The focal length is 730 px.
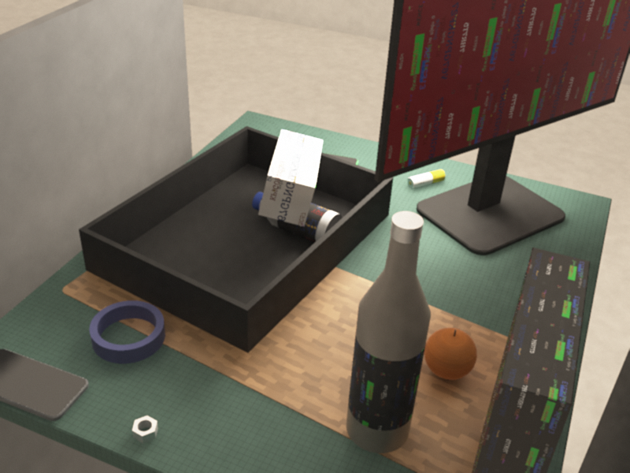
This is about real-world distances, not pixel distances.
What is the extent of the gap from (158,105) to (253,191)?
14.32 inches

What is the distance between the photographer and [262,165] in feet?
4.379

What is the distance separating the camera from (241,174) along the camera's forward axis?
1.320m

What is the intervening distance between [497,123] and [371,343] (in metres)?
0.526

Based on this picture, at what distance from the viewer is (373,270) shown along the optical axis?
3.671 feet

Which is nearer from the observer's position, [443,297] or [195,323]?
[195,323]

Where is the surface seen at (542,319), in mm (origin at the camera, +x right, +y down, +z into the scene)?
(195, 71, 624)

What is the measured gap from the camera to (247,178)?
4.297 ft

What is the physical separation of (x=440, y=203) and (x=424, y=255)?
0.476 feet

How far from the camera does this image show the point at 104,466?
1.696 meters

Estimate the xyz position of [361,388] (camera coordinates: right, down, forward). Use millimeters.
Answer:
(51, 166, 794)

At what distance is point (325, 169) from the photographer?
1.256 m

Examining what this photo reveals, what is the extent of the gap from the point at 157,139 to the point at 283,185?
0.562 m

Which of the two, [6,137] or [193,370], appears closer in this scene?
[193,370]

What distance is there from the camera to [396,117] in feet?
3.258

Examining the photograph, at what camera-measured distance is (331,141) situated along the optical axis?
1446 mm

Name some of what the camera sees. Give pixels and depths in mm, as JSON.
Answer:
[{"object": "box", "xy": [536, 368], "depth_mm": 576}, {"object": "bottle", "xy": [389, 345], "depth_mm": 740}, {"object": "nut", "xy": [144, 424], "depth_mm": 853}]

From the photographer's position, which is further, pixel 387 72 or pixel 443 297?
pixel 443 297
